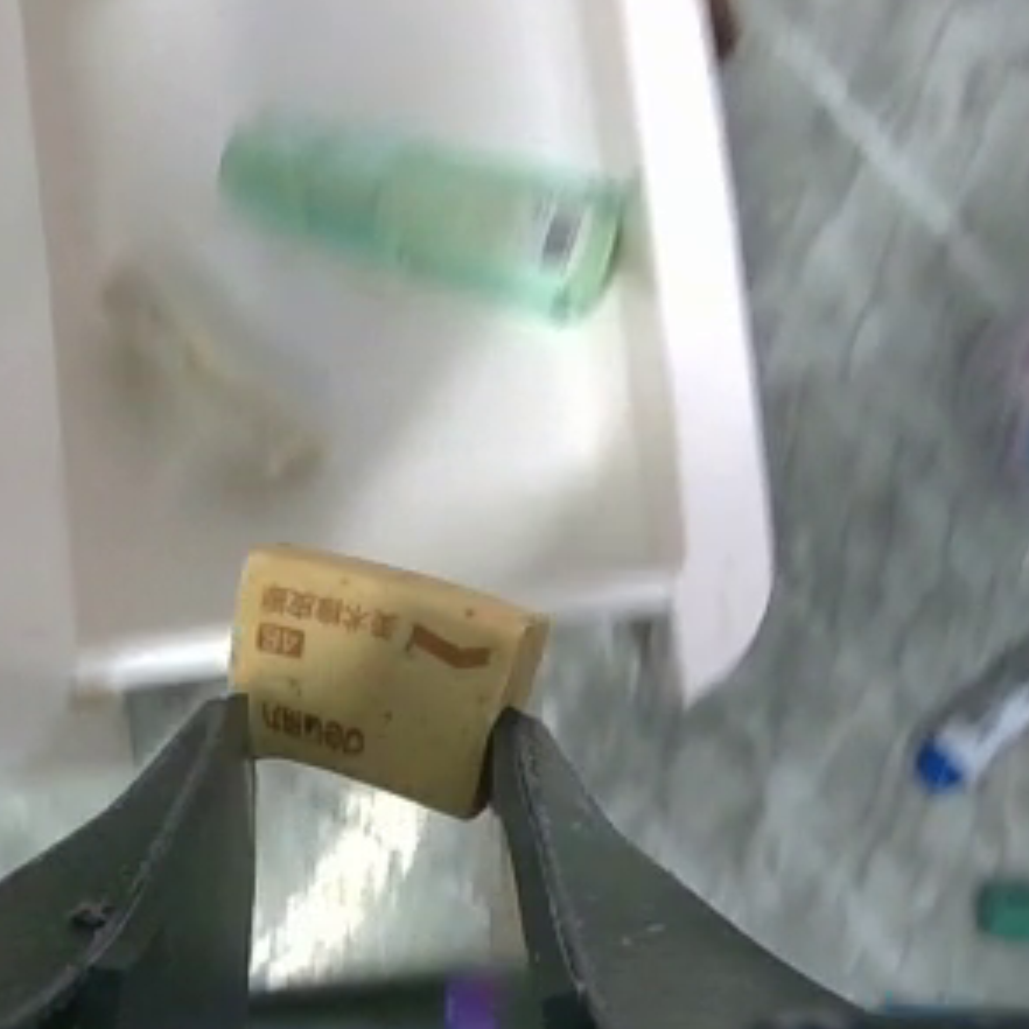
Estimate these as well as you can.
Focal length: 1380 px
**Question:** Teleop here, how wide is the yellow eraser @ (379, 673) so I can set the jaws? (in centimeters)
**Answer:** 3.0

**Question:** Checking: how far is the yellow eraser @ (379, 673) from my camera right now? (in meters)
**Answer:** 0.146

